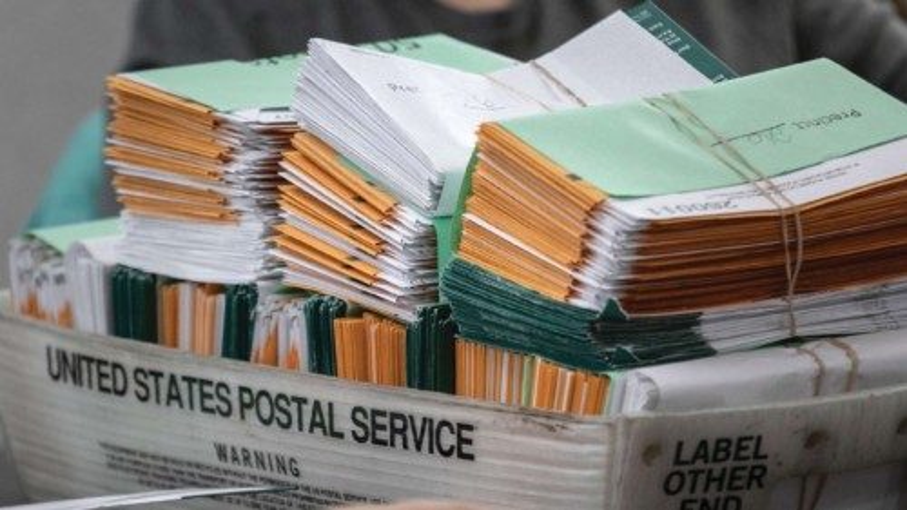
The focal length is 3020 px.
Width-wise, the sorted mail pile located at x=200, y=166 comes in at 0.12m.
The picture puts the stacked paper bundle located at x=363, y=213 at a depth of 1.61m.
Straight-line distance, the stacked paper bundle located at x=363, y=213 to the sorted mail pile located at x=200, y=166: 0.13m.
